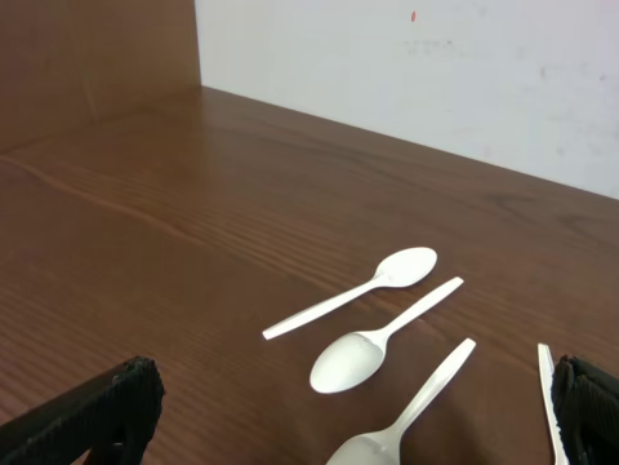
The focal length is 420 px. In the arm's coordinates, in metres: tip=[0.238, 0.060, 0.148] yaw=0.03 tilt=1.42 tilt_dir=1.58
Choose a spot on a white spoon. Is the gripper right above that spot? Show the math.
White spoon: at (379, 446)
Spot straight below the gripper: below the picture
Gap right in the picture ≈ 0.038 m
Gap up in the picture ≈ 0.071 m
Picture right, in the arm's axes = (cos(yaw), sin(yaw)) = (cos(0.03), sin(0.03)) = (1.000, 0.030)
Picture up, in the arm's axes = (-sin(yaw), cos(yaw)) = (-0.030, 1.000)
Move = gap right · picture right + gap up · picture up = 0.038 · (1.000, 0.030) + 0.071 · (-0.030, 1.000) = (0.036, 0.072) m
New position = tip + move = (0.238, 0.060) + (0.036, 0.072) = (0.274, 0.132) m
Distance to move = √(0.036² + 0.072²) = 0.080 m
Lined up (within 0.02 m)? 0.080 ≥ 0.02, so no
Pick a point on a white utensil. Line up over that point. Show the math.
White utensil: at (543, 354)
Spot straight below the gripper: below the picture
Gap right in the picture ≈ 0.169 m
Gap up in the picture ≈ 0.150 m
Picture right, in the arm's axes = (cos(yaw), sin(yaw)) = (cos(0.03), sin(0.03)) = (1.000, 0.030)
Picture up, in the arm's axes = (-sin(yaw), cos(yaw)) = (-0.030, 1.000)
Move = gap right · picture right + gap up · picture up = 0.169 · (1.000, 0.030) + 0.150 · (-0.030, 1.000) = (0.165, 0.155) m
New position = tip + move = (0.238, 0.060) + (0.165, 0.155) = (0.403, 0.215) m
Distance to move = √(0.165² + 0.155²) = 0.226 m
Already lined up (within 0.02 m)? 0.226 ≥ 0.02, so no
